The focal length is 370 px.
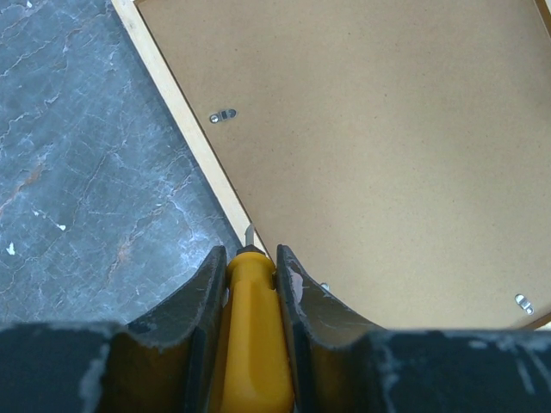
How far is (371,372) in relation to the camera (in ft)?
0.11

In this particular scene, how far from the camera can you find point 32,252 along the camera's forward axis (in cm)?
31.0

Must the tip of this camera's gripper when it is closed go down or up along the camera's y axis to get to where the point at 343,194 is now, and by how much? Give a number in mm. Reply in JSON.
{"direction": "up", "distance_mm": 29}

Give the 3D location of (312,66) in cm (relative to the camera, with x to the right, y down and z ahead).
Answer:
(3.1, -11.8, 31.6)

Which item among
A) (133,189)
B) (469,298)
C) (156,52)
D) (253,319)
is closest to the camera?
(253,319)

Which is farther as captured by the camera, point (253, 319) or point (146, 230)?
point (146, 230)

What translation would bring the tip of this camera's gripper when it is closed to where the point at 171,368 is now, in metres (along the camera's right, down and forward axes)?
(0.000, -0.005, -0.117)

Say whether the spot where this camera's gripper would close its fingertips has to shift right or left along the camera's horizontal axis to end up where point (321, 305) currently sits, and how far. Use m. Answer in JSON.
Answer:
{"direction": "right", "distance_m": 0.020}

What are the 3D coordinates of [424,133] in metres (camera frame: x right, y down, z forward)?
(0.129, -0.063, 0.329)

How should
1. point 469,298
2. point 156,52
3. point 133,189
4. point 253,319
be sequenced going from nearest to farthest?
1. point 253,319
2. point 156,52
3. point 133,189
4. point 469,298

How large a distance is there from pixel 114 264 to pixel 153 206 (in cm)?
6.2

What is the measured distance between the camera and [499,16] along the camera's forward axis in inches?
12.89

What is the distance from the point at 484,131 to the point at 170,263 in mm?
299

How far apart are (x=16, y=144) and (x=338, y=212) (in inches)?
11.04

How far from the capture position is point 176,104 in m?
0.30

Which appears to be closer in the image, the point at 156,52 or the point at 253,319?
the point at 253,319

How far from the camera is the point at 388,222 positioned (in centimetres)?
33.1

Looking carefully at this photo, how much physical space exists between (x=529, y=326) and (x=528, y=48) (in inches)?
9.83

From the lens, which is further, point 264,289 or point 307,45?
point 307,45

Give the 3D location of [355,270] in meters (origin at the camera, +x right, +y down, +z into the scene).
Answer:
(0.070, 0.056, 0.331)

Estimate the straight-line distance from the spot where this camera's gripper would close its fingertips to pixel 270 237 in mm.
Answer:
173

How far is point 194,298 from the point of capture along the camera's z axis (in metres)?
0.09

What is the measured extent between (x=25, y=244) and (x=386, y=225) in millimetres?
314

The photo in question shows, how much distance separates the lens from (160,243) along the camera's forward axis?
32.1cm

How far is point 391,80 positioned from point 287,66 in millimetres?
89

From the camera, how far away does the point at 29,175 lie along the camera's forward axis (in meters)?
0.30

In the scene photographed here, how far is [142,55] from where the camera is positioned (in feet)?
0.97
